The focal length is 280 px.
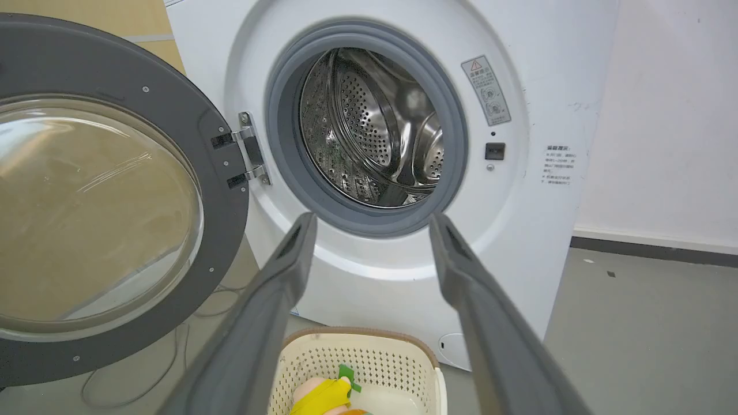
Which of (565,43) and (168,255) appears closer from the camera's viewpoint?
(565,43)

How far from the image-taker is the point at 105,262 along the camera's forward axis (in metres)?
0.392

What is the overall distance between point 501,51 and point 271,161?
1.324ft

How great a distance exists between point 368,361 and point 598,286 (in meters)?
0.638

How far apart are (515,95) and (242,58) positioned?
1.314 feet

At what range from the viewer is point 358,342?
21.26 inches

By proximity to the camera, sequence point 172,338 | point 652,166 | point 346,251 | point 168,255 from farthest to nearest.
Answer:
point 172,338, point 652,166, point 346,251, point 168,255

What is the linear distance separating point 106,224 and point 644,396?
0.949 m

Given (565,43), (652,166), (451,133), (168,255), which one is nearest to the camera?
(565,43)

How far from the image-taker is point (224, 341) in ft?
0.200

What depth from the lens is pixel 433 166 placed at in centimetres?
75.3

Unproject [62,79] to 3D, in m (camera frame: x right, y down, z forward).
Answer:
(-0.349, -0.148, 0.301)

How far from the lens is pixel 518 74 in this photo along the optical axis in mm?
288

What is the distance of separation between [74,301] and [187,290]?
0.144 m

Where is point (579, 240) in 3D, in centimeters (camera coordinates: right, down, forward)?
(62.8, 9.6, 81.4)

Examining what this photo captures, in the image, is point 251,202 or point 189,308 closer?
point 189,308

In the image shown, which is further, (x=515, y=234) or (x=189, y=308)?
(x=189, y=308)

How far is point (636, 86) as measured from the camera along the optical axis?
23.66 inches

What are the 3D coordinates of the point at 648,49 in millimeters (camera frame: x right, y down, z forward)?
(607, -342, 561)

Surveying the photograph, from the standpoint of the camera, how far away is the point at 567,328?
0.638 metres

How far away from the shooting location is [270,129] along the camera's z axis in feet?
1.585

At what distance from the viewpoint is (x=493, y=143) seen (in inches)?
13.57

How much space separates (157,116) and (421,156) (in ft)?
1.964
